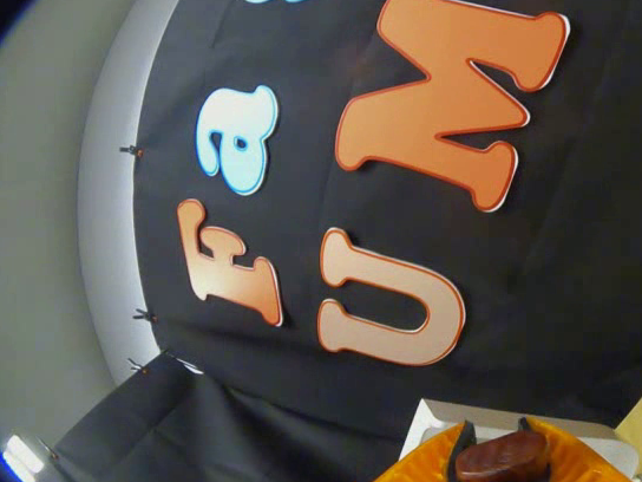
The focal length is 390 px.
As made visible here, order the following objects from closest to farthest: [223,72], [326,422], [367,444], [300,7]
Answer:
[300,7] < [223,72] < [367,444] < [326,422]

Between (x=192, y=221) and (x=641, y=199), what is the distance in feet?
3.117

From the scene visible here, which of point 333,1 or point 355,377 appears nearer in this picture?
point 333,1

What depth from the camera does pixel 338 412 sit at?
0.919m

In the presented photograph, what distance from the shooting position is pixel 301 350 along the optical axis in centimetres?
91.8

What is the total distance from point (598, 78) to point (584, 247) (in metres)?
0.321

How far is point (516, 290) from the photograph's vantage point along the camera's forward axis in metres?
0.593

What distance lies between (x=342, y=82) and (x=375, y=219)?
27.9 cm

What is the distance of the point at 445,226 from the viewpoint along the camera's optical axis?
2.001ft

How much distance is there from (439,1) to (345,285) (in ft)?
2.012

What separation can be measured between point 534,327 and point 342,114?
0.564 meters

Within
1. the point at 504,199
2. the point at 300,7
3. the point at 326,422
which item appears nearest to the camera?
the point at 504,199

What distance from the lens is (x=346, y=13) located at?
0.563 meters

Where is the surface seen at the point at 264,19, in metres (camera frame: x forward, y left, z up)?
(0.645, 0.171, 0.483)

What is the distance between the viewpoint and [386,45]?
21.57 inches

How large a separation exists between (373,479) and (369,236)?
2.086 feet

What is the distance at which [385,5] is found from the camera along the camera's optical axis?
1.718ft

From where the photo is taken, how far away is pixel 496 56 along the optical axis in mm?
468

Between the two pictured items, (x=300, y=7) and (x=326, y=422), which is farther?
(x=326, y=422)

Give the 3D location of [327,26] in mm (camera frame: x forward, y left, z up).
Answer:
(587, 35, 423)

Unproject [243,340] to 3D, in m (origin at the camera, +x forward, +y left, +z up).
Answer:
(1.016, 0.234, -0.296)

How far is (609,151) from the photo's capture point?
1.425 feet
